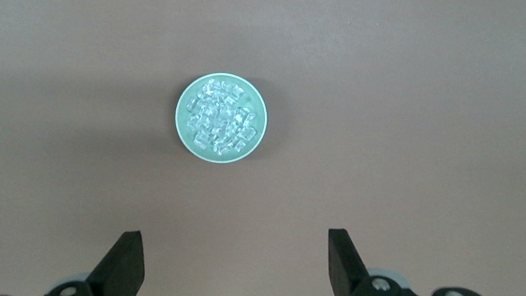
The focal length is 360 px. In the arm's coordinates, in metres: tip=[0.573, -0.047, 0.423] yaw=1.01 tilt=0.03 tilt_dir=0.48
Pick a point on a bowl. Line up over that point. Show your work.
Bowl: pixel (252, 99)
Going straight down, the gripper lands at: (243, 112)
Gap right in the picture: about 0.013 m
Gap up in the picture: about 0.021 m
Picture right, in the arm's axes = (cos(yaw), sin(yaw)) = (cos(1.01), sin(1.01)) = (0.532, 0.847)
Picture up, in the arm's axes = (-sin(yaw), cos(yaw)) = (-0.847, 0.532)
Move = gap right * picture right + gap up * picture up = 0.013 * (0.532, 0.847) + 0.021 * (-0.847, 0.532) = (-0.011, 0.022) m
Target = tip + move = (0.573, -0.047) + (-0.011, 0.022) = (0.562, -0.025) m
Length of the move = sqrt((-0.011)^2 + 0.022^2) = 0.025 m
Lined up to begin with (within 0.02 m)? 0.025 >= 0.02, so no
